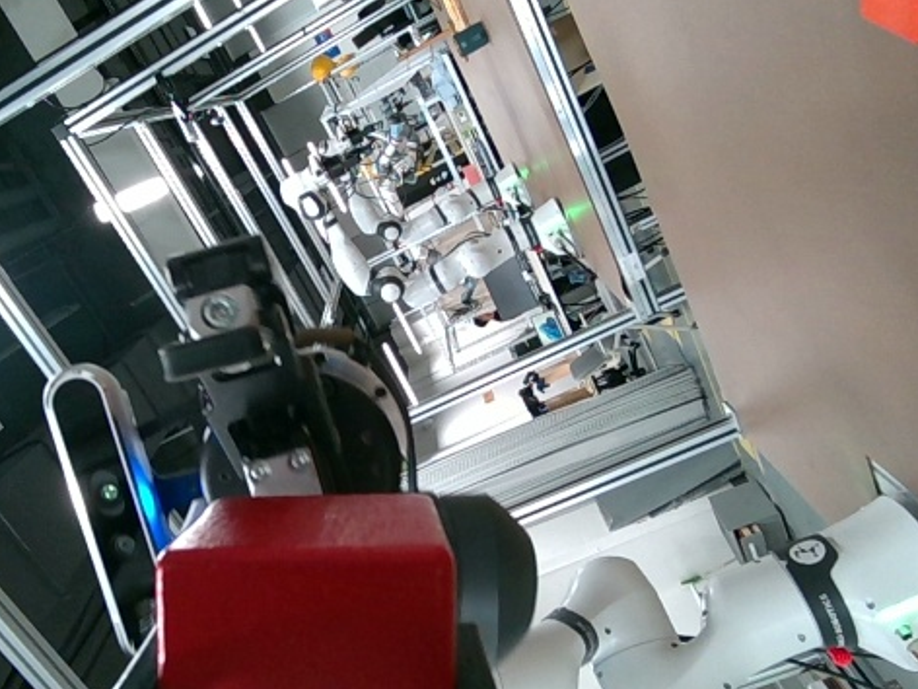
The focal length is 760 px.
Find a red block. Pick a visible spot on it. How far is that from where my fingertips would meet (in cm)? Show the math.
Where the fingertips would meet: at (323, 659), depth: about 16.4 cm
Red block: at (310, 610), depth: about 12.6 cm
Ahead = object depth - fingertip depth = 12.6 - 16.4 = -3.8 cm
Right of the fingertips: about 0.0 cm
Down from the fingertips: about -2.2 cm
Total distance = sqrt(ahead^2 + right^2 + down^2) = sqrt((-3.8)^2 + 0.0^2 + (-2.2)^2) = 4.4 cm
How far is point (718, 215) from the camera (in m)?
1.035
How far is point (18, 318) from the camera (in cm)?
144.2
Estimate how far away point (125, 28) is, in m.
1.244
